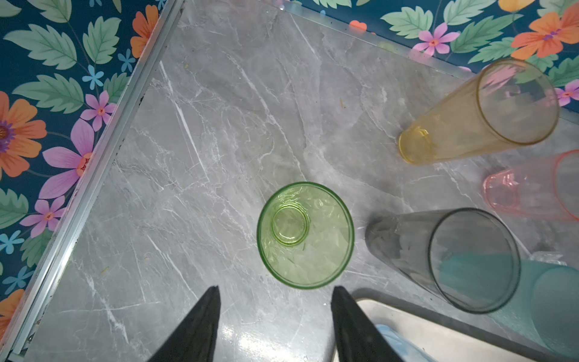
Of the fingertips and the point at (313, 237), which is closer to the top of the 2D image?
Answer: The point at (313, 237).
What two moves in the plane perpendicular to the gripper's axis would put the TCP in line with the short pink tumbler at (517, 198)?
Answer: 13.8 in to the right; 2.4 in down.
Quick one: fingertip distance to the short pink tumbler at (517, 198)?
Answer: Around 15.8 in.
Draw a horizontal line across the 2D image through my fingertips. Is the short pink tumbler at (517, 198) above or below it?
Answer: Above.
